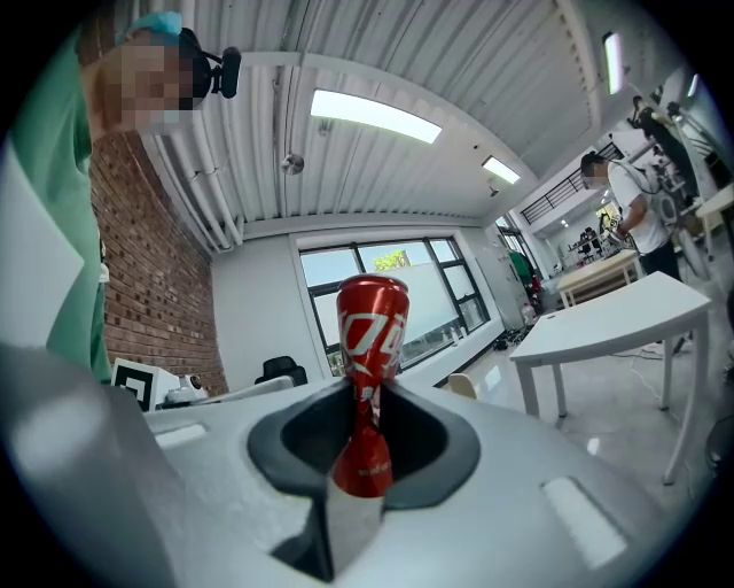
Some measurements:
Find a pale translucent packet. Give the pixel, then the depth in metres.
No pale translucent packet in view, so I can't say.
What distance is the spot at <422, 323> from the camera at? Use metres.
Looking through the camera, the spot at <422, 323> is about 2.87 m away.
